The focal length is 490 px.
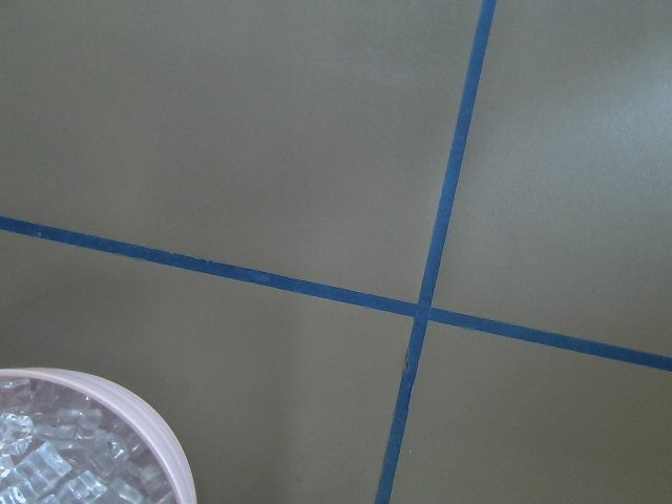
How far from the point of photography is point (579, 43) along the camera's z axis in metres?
0.359

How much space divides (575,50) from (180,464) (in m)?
0.388

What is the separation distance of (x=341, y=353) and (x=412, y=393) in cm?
5.9

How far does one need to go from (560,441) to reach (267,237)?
261 mm

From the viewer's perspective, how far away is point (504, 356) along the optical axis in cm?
35.5

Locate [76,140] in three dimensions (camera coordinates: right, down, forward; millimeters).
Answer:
(-194, -82, 360)

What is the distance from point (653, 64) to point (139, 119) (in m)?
0.383

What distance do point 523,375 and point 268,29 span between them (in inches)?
12.46

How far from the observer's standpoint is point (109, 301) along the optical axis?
1.174ft

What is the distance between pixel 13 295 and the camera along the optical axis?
358 millimetres

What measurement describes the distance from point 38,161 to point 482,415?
14.86 inches

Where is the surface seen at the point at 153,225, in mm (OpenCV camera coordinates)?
(-135, -19, 359)

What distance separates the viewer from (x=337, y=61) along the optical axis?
0.360 metres

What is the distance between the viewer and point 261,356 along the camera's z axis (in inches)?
14.03

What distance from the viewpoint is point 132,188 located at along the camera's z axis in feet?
1.178

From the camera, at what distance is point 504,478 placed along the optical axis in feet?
1.159

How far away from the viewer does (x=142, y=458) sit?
0.303m

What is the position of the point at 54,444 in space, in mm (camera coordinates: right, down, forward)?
(-176, 121, 301)
